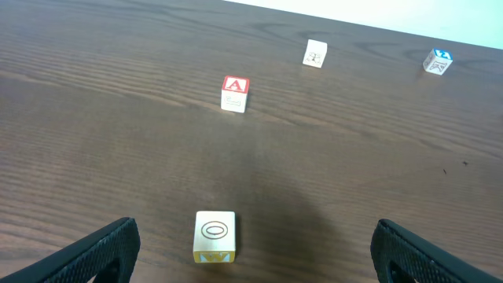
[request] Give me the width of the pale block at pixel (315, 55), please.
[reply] approx. 3.1 centimetres
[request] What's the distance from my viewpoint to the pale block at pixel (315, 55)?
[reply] approx. 39.6 centimetres
